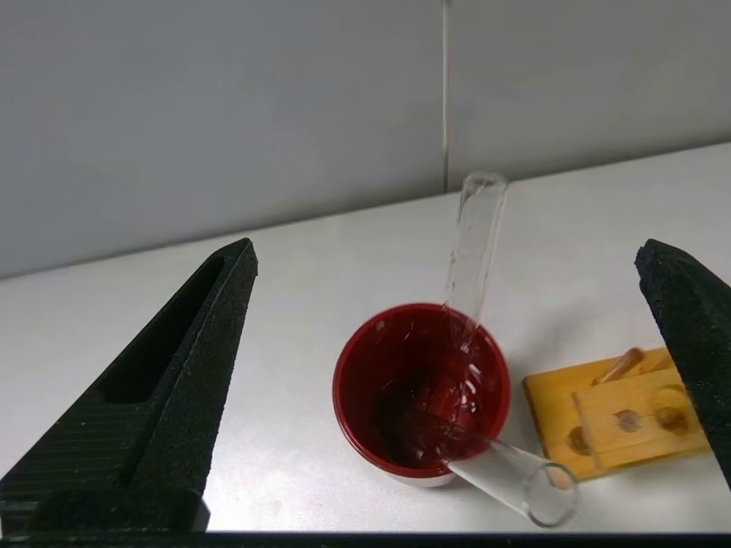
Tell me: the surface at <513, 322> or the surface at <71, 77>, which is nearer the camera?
surface at <71, 77>
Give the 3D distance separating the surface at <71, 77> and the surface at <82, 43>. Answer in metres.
0.023
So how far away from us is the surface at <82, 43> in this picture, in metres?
0.255
